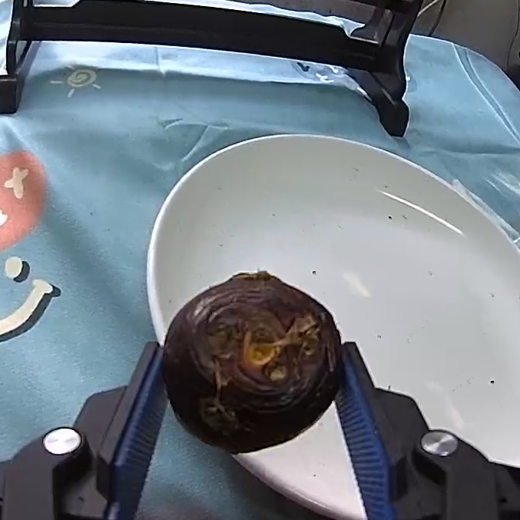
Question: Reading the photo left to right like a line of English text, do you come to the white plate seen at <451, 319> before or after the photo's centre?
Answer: after

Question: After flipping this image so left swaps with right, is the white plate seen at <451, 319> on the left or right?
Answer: left

